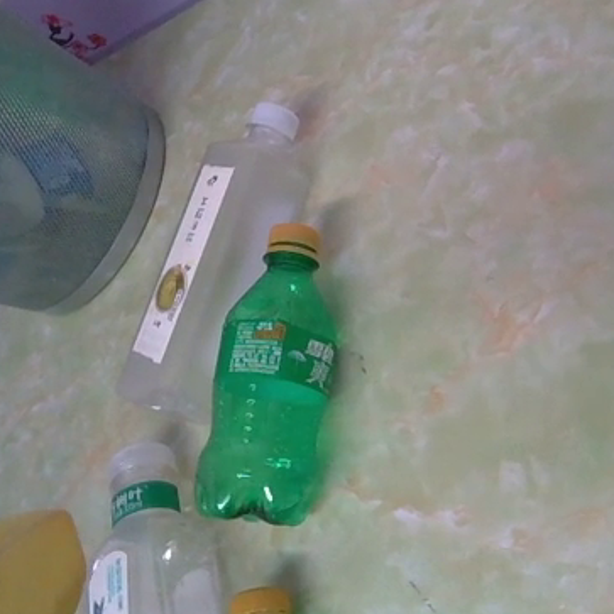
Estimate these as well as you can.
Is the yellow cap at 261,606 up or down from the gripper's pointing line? In the gripper's own frame, pointing straight at the yellow cap at 261,606 requires the gripper to move down.
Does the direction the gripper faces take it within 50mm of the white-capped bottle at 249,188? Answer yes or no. no
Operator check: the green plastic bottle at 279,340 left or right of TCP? Left.
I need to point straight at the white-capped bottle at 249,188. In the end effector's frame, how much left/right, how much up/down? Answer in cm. To line the gripper up with the white-capped bottle at 249,188 in its own frame, it should move 9.0cm to the left and 4.5cm down.
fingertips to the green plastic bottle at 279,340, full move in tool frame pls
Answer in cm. The gripper should go 6.1cm to the left, 9.7cm down and 22.2cm forward.
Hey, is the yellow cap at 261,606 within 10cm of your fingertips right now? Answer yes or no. no
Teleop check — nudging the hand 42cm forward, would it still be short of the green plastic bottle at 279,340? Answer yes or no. no
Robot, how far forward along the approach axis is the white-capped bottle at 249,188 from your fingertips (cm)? The white-capped bottle at 249,188 is 31.4cm ahead.
